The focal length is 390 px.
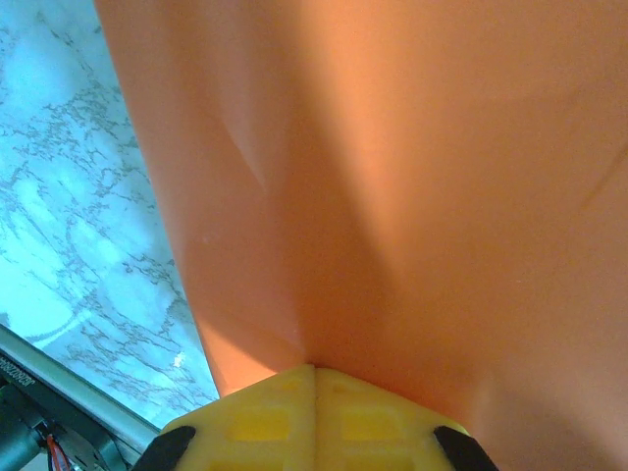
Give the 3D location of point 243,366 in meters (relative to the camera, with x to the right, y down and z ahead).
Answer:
(-0.020, 0.036, 0.108)

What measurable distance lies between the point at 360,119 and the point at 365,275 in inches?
1.14

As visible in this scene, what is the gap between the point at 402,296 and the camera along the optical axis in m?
0.07

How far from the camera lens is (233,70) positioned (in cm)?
6.4

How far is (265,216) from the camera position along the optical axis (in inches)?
3.00

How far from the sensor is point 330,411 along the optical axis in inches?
2.73

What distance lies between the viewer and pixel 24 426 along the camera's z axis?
0.26 m

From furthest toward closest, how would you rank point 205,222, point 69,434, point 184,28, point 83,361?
point 69,434 → point 83,361 → point 205,222 → point 184,28

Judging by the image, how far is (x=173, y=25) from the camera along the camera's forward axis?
0.07 meters

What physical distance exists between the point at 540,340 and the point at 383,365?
31 millimetres

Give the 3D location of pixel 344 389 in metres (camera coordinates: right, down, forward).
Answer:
(0.006, 0.031, 0.078)

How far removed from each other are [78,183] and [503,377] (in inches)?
4.56

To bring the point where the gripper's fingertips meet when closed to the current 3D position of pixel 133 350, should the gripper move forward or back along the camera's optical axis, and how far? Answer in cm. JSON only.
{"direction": "forward", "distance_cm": 5.2}

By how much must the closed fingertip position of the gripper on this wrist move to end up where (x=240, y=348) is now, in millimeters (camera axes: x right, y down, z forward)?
(-20, -6, 11)

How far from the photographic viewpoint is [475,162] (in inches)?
2.12

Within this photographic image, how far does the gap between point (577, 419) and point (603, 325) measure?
22 millimetres

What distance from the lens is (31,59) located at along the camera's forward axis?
0.300 feet

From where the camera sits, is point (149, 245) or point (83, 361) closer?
point (149, 245)

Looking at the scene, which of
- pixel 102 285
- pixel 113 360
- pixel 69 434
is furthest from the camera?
pixel 69 434

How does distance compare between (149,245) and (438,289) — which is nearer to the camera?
(438,289)

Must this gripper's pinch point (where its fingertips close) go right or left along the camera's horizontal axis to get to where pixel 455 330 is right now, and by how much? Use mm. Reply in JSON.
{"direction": "right", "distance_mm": 25}

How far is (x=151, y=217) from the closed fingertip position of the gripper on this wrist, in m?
0.06

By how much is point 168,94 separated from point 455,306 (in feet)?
0.22

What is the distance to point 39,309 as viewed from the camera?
0.18 meters

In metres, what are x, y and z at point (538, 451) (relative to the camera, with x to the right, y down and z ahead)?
(0.044, 0.042, 0.076)

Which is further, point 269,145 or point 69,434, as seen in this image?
point 69,434
